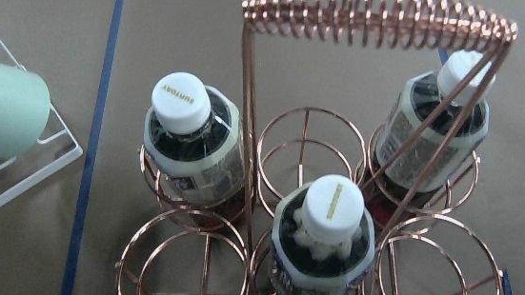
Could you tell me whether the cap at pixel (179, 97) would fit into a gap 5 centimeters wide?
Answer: Yes.
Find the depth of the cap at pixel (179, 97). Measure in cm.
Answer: Close to 24.4 centimeters.
